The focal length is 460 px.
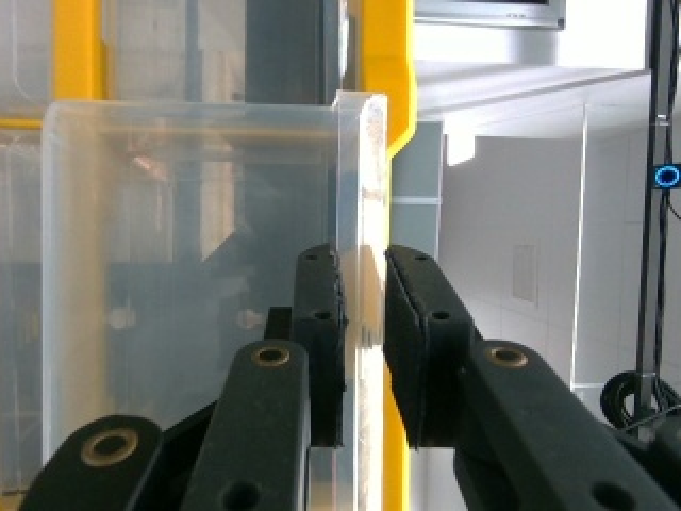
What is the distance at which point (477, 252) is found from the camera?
100.85 inches

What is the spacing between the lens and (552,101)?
171.2 centimetres

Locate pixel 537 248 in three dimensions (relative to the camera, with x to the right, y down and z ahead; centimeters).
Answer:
(92.8, -3.5, 222.3)

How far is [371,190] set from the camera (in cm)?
9.4

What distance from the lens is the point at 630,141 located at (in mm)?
1819

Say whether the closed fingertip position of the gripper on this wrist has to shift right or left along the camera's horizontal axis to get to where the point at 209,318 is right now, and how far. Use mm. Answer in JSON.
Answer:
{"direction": "left", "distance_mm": 44}

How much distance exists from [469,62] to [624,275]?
3.577 feet

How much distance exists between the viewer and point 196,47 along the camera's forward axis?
0.14m

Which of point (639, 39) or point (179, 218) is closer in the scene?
point (179, 218)

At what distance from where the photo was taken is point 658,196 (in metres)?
1.44

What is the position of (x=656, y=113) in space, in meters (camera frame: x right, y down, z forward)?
(0.953, -0.428, 1.427)

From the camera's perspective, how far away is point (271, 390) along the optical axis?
6.5 cm

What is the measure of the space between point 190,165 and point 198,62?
0.03 m

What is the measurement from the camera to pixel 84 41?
0.452ft

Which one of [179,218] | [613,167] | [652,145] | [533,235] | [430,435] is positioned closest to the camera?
[430,435]

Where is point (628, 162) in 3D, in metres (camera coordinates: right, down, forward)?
(1.119, -0.360, 1.833)

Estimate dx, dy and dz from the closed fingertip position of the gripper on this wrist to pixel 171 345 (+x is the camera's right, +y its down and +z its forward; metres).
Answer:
(-0.055, 0.021, 0.024)

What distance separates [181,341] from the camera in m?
0.14

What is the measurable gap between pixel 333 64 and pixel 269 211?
1.96 inches

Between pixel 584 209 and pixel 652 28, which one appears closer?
pixel 652 28

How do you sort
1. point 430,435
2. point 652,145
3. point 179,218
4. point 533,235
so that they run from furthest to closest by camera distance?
point 533,235
point 652,145
point 179,218
point 430,435

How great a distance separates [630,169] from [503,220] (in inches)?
25.84

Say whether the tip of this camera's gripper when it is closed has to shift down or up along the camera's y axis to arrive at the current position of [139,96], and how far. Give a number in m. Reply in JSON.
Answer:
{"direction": "up", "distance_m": 0.056}

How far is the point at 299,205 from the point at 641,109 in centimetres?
193.7

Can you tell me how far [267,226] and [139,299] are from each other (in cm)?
4.3

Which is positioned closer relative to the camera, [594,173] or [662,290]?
[662,290]

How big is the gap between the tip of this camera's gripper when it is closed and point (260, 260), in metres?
0.04
